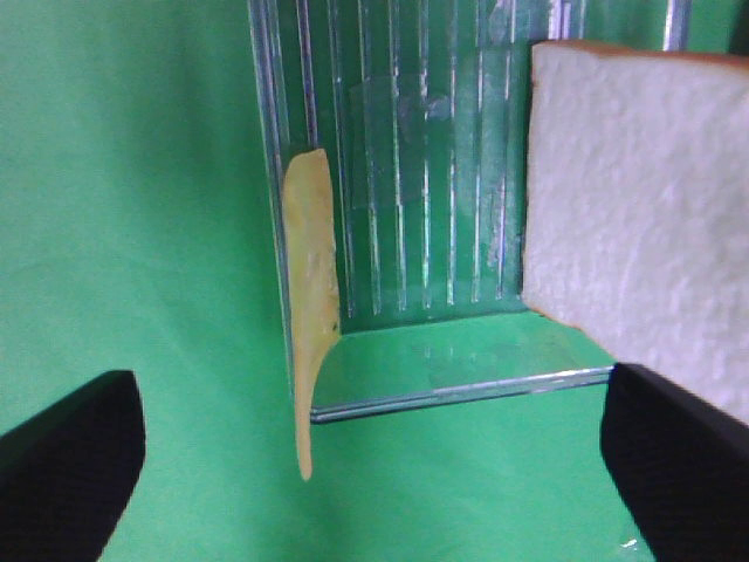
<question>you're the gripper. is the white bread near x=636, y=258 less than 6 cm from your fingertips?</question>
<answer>No</answer>
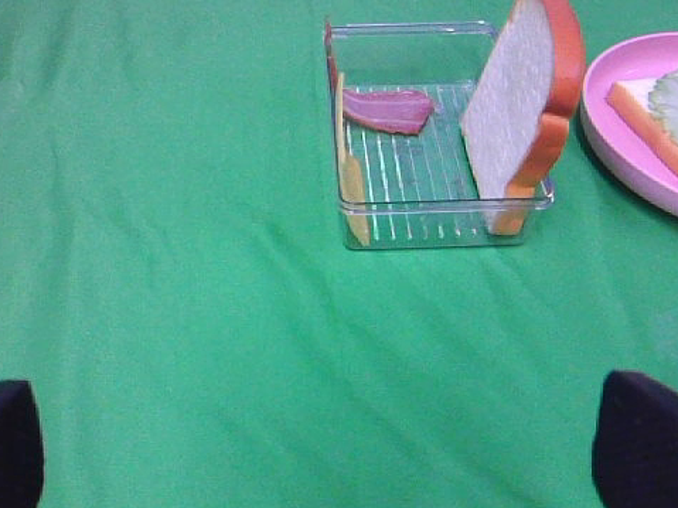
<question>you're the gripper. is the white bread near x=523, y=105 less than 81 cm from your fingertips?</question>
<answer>Yes</answer>
